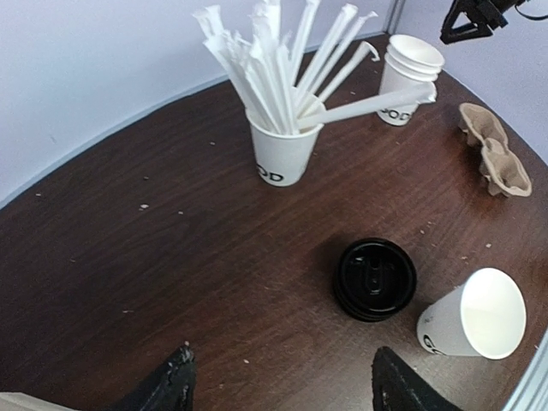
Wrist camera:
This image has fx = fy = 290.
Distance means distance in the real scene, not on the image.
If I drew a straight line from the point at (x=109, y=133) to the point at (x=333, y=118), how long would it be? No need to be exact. 15 in
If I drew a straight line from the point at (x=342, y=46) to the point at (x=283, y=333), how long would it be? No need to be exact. 12 in
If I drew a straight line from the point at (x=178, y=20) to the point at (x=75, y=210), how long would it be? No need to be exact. 13 in
